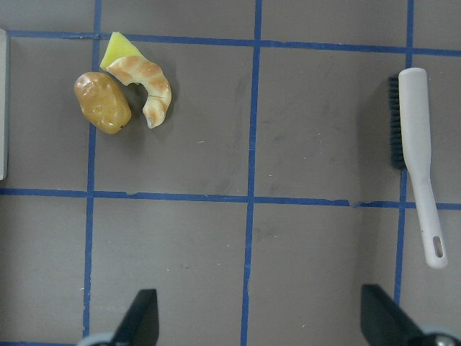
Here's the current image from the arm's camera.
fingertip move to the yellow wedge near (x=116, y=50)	6.9 in to the left; 7.8 in up; 12.8 in forward
